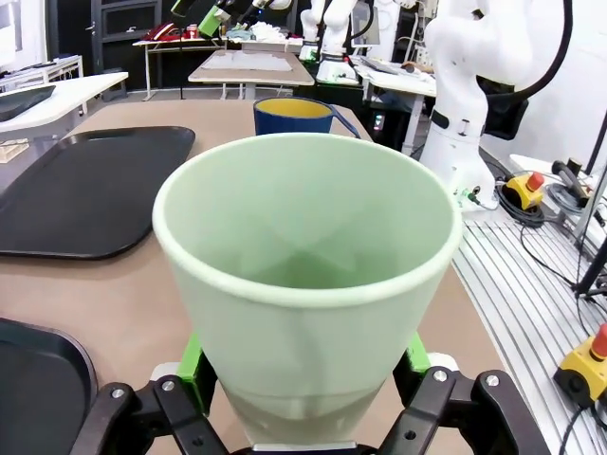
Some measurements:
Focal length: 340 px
lens-to-mint tumbler located at (303, 246) distance (inches): 5.5
measured distance the mint tumbler located at (303, 246) to the spot at (268, 336) (inches): 2.9
farther target (the spot at (268, 336), the spot at (503, 218)): spot at (503, 218)
